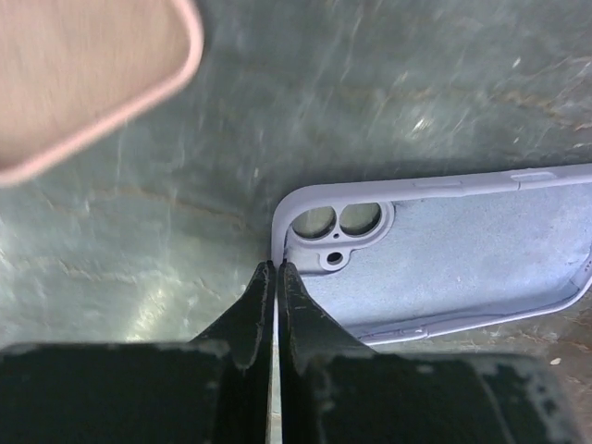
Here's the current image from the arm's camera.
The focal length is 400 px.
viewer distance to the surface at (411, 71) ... 12.6 cm
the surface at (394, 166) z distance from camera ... 14.4 cm
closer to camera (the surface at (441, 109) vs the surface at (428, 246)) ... the surface at (441, 109)
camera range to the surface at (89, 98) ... 10.5 cm
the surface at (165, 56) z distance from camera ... 10.5 cm
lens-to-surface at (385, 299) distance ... 18.1 cm
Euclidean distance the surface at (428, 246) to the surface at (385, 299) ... 3.2 cm
